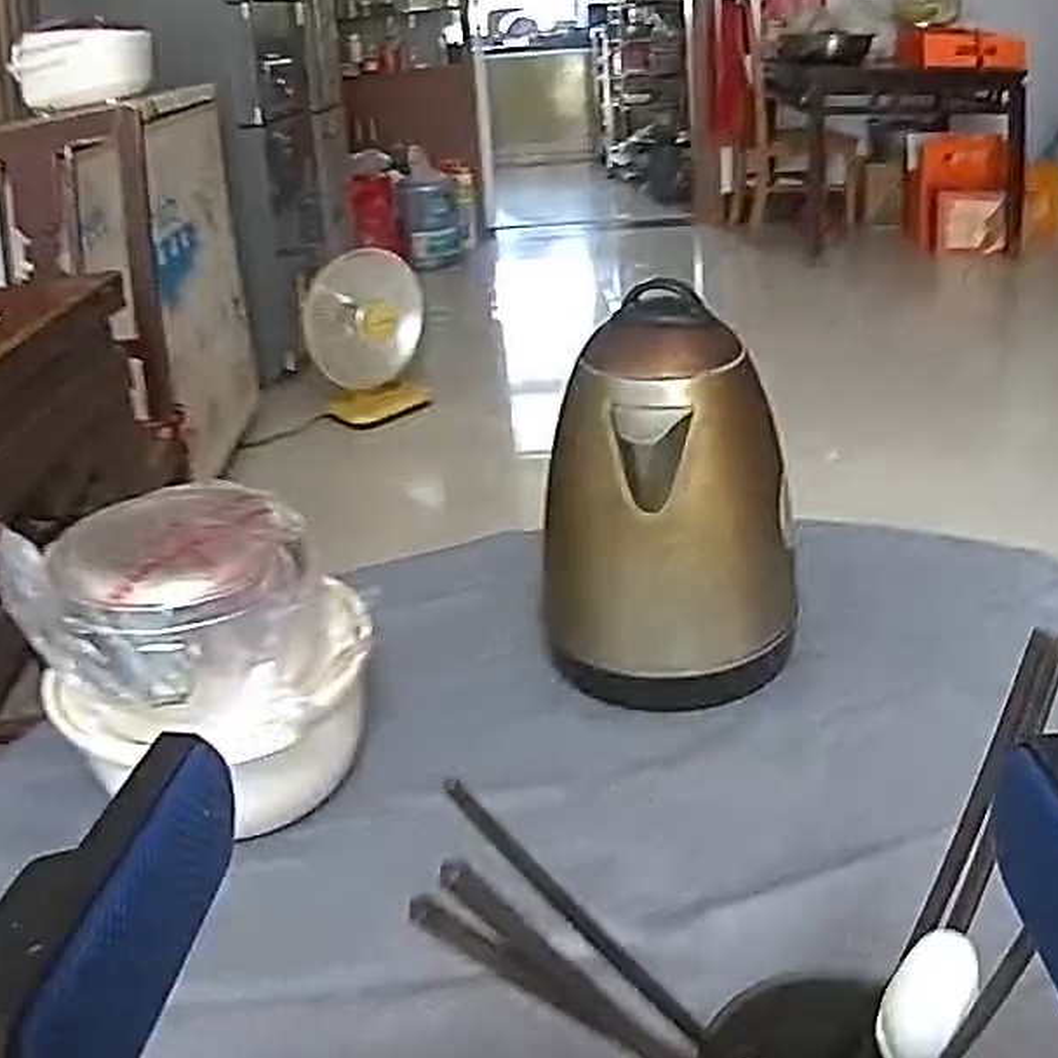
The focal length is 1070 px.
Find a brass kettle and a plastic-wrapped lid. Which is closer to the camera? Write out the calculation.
Brass kettle: pixel (670, 601), depth ≈ 57.7 cm
Plastic-wrapped lid: pixel (176, 562), depth ≈ 47.4 cm
Compare the depths: 47.4 < 57.7
Closer: plastic-wrapped lid
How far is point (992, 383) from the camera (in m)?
2.661
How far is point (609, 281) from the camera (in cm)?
370.7
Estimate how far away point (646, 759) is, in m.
0.564
